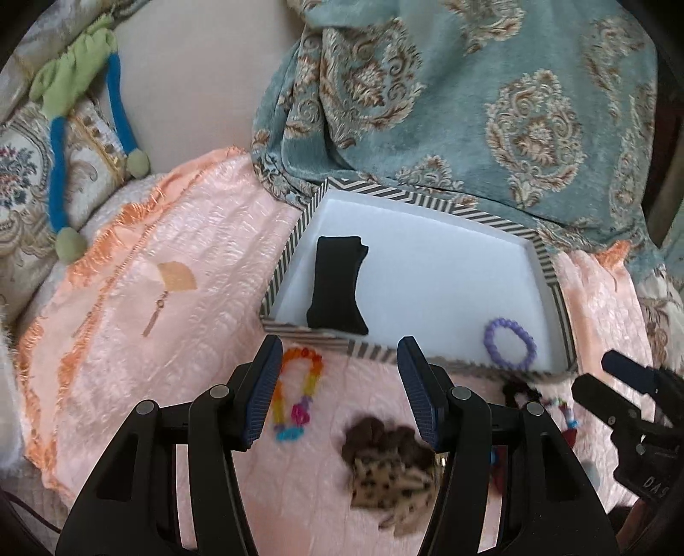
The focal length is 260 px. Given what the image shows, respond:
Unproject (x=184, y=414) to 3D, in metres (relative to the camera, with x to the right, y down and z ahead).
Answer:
(-0.050, 0.044, 0.067)

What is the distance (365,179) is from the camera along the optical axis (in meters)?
0.38

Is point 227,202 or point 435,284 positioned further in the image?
point 227,202

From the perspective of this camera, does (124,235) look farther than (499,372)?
Yes

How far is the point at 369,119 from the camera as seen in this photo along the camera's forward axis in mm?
358

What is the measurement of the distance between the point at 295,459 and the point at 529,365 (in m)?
0.25

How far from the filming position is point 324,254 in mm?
254

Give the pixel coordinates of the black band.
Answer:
(338, 285)

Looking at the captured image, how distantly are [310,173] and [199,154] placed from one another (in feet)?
1.01

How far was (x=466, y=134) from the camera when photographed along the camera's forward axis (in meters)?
0.33

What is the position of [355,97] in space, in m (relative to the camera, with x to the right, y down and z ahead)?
(0.026, -0.282, 0.336)

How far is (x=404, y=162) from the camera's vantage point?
37.9 cm

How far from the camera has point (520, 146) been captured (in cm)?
31.4

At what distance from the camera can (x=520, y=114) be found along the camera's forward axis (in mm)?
288

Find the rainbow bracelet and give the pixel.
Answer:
[297, 393]

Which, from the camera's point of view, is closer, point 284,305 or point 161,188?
point 284,305

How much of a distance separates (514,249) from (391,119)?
0.27 meters

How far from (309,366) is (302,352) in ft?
0.05

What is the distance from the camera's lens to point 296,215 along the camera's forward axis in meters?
0.34
